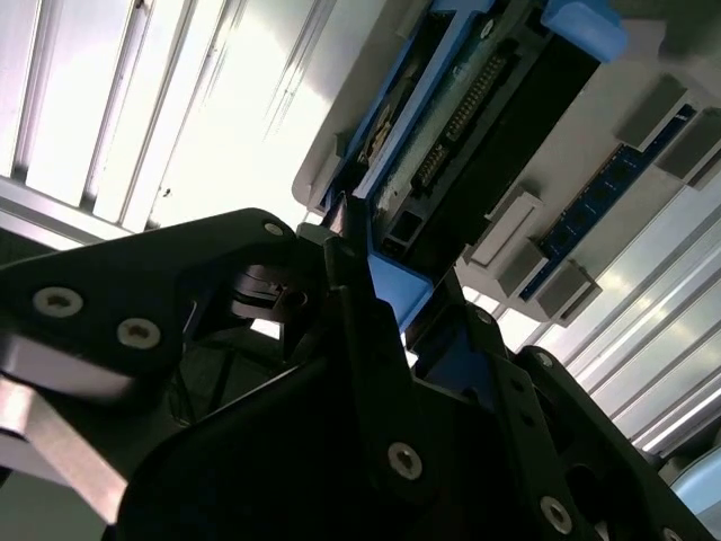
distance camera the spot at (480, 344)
11.0 cm
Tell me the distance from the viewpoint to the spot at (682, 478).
37.5 cm
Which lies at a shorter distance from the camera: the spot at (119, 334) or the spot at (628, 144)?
the spot at (119, 334)
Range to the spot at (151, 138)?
25.9 cm
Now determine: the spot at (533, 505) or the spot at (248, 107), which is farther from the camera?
the spot at (248, 107)
